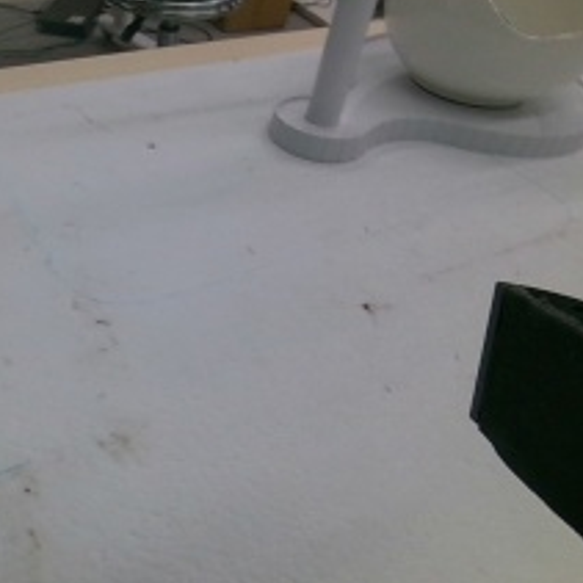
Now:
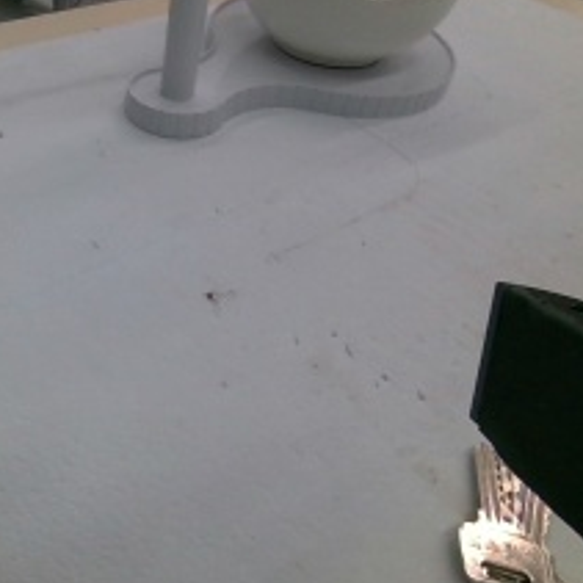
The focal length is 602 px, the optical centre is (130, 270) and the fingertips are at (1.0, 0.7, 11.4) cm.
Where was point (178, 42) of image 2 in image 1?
[331, 69]
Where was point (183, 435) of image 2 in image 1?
[351, 431]
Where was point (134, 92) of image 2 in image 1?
[281, 115]
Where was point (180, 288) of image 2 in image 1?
[336, 297]
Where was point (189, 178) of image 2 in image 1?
[336, 198]
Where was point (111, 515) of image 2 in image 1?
[286, 496]
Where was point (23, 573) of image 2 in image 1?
[205, 537]
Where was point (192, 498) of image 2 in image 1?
[364, 490]
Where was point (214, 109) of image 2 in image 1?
[359, 136]
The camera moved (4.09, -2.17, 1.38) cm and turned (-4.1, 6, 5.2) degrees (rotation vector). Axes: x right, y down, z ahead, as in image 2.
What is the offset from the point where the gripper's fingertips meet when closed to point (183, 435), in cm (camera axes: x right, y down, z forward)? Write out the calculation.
Same point in image 1: (351, 431)
Lens distortion: small
Without the rotation = (351, 431) rotated by (4.1, -6, -5.2) degrees = (290, 364)
Shift in x = 290 − 183 = 107 px
Pixels from centre = 290 − 130 = 160 px
Depth = (focal length × move right − pixels from centre × move ahead) / shift = (602 × 4.09 − 160 × 1.38) / 107 = (2462.18 − 220.8) / 107 = 2241.38 / 107 = 20.9 cm
Right of the camera = (x − centre x) × depth / focal length = (183 − 130) × 20.9 / 602 = 1.8 cm
Down from the camera = (y − centre y) × depth / focal length = (435 − 270) × 20.9 / 602 = 5.7 cm
Offset = (right, down, depth) − fingertips = (1.8, 5.7, 20.9) − (1.0, 0.7, 11.4) = (0.8, 5.0, 9.5) cm
Between the fingers? no
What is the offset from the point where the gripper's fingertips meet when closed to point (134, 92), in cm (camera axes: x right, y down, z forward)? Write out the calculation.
Same point in image 1: (281, 115)
Lens distortion: small
Without the rotation = (281, 115) rotated by (4.1, -6, -5.2) degrees = (202, 61)
Shift in x = 202 − 134 = 68 px
Pixels from centre = 202 − 130 = 72 px
Depth = (focal length × move right − pixels from centre × move ahead) / shift = (602 × 4.09 − 72 × 1.38) / 68 = (2462.18 − 99.36) / 68 = 2362.82 / 68 = 34.7 cm
Right of the camera = (x − centre x) × depth / focal length = (134 − 130) × 34.7 / 602 = 0.2 cm
Down from the camera = (y − centre y) × depth / focal length = (92 − 270) × 34.7 / 602 = -10.3 cm
Offset = (right, down, depth) − fingertips = (0.2, -10.3, 34.7) − (1.0, 0.7, 11.4) = (-0.8, -11.0, 23.3) cm
Between the fingers? no
